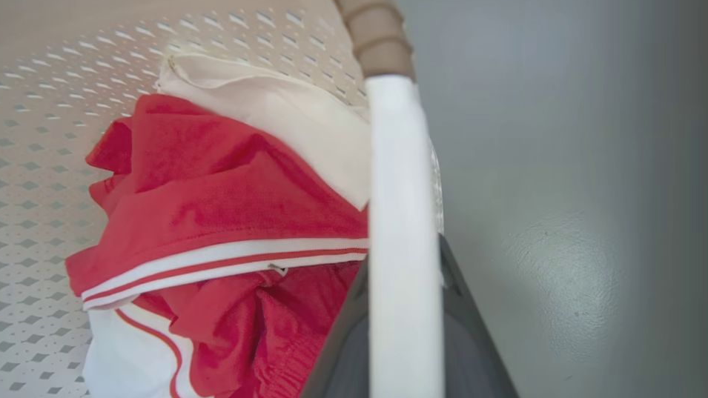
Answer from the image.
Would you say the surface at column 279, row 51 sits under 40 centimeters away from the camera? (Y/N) Y
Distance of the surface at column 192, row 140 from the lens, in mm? Around 179 millimeters
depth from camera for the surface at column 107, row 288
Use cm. Around 16.9 centimeters
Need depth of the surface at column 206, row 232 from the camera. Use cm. Around 15.4 centimeters
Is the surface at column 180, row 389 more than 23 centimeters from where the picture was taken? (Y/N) N
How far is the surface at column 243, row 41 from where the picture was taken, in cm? Around 17.4 centimeters
